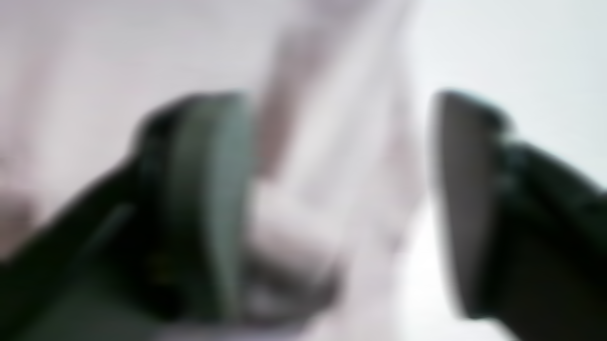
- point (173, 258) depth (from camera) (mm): 87
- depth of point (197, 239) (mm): 86
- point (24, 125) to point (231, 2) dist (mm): 98
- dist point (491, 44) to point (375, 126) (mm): 99
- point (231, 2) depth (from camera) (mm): 241
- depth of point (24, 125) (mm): 198
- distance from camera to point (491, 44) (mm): 298
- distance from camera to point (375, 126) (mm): 253
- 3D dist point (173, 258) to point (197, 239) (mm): 5
